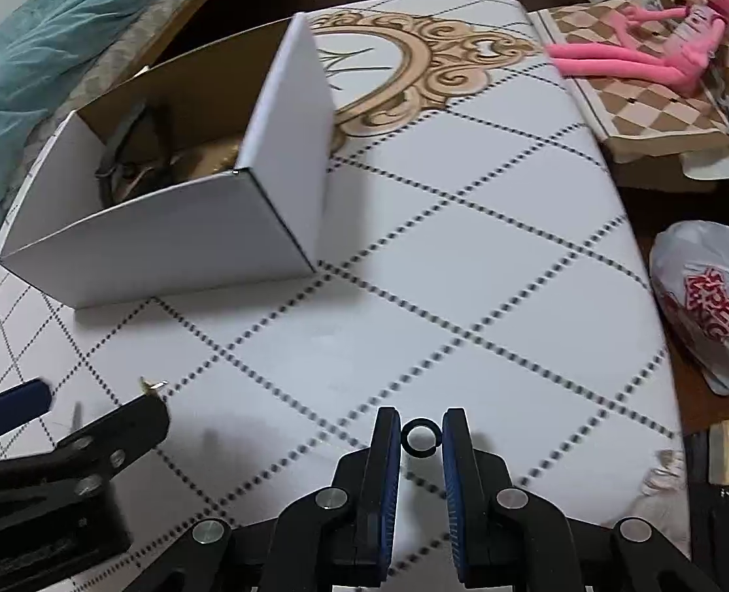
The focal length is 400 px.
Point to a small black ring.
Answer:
(421, 437)

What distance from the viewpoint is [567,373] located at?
13.4 cm

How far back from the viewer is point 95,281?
18.0 centimetres

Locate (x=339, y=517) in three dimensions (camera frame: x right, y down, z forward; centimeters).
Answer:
(-0.6, 4.2, 6.9)

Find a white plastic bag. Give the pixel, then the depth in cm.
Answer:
(717, 305), 35.3 cm

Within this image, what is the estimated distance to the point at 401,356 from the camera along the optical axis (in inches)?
6.00

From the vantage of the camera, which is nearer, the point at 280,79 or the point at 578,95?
the point at 280,79

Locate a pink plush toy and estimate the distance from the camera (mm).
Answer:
(652, 50), 512 mm

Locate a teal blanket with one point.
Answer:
(31,70)

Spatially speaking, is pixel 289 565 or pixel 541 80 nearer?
pixel 289 565

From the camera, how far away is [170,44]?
73.7 cm

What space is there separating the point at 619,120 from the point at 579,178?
1.473 feet

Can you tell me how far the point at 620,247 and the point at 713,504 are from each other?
1.781 ft

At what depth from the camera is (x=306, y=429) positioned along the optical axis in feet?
0.49

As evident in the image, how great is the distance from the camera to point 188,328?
0.18m

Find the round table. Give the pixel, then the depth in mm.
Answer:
[488,266], 160 mm

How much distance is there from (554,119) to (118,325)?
0.873ft

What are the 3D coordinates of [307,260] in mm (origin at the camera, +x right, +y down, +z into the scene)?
(-24, -15, 167)

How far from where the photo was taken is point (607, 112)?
480 millimetres

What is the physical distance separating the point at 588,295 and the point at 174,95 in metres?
0.25

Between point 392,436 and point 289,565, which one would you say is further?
point 392,436

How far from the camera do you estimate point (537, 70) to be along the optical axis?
0.690 feet
